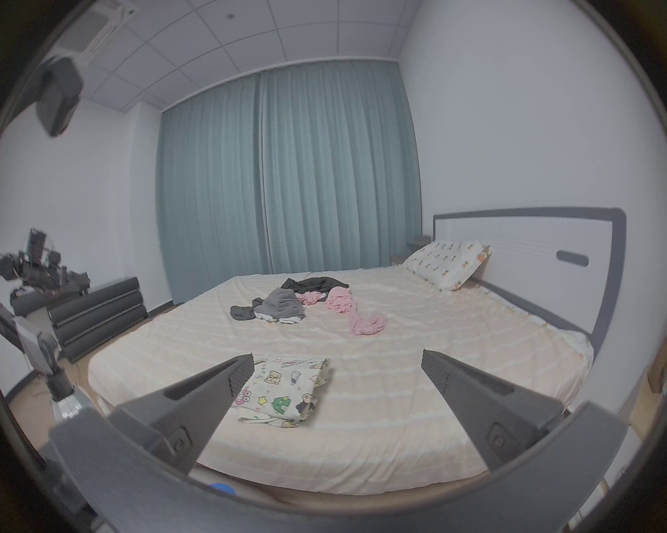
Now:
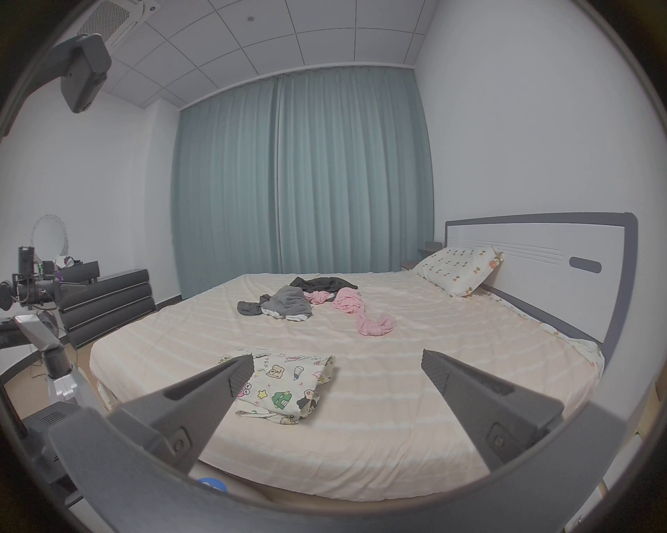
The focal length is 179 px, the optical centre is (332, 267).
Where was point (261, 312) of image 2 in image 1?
[254, 316]
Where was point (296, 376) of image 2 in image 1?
[293, 381]
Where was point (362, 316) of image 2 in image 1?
[354, 315]
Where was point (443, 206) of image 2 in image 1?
[431, 200]
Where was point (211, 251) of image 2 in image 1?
[200, 255]
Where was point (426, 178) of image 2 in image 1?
[413, 172]
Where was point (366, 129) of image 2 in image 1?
[351, 125]
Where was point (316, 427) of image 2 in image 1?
[316, 428]
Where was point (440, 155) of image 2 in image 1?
[426, 149]
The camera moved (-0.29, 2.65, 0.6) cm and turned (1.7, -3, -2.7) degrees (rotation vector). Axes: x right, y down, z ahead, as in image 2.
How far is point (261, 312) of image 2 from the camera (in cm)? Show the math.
Match in image 1: (254, 316)
Lens distortion: small
Corrected for the turn = (254, 316) rotated by (-1.7, 3, 2.7) degrees = (262, 317)
Parallax in y = 317 - 312 = 5 px, too small to triangulate
Depth ~ 79.3 cm
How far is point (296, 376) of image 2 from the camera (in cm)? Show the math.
Match in image 1: (293, 381)
Lens distortion: too large to triangulate
Depth ~ 34.8 cm
